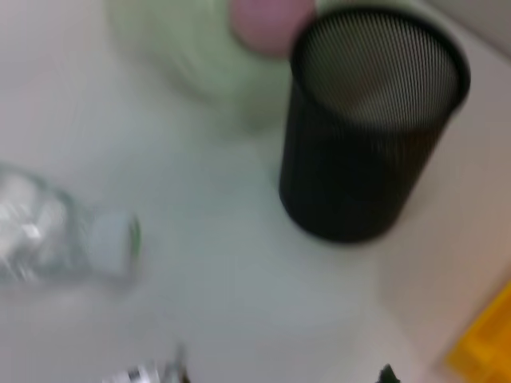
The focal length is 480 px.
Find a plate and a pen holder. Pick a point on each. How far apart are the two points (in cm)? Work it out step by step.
Plate: at (184, 59), depth ~ 38.2 cm
Pen holder: at (371, 152), depth ~ 22.6 cm
Difference across the image ~ 14.1 cm
Depth difference = 38.2 - 22.6 = 15.6 cm
Total distance = sqrt(difference across the image**2 + depth difference**2) = sqrt(14.1**2 + 15.6**2) = 21.0 cm
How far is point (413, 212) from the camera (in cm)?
32.1
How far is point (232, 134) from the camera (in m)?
0.354
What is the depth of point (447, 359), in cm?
25.8
